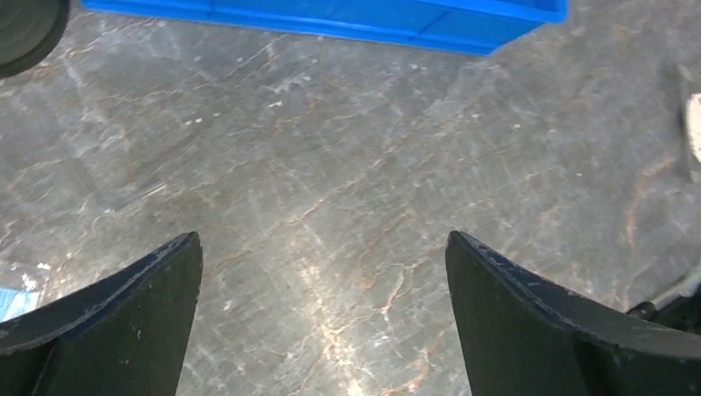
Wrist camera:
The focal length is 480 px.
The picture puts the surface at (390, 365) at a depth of 377 mm.
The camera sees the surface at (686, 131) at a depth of 535 mm.
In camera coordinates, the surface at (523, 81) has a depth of 451 mm.
